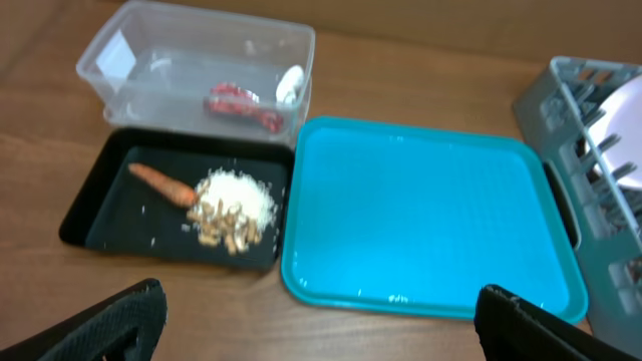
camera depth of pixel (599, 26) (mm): 653
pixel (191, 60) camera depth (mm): 605
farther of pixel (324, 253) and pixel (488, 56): pixel (488, 56)
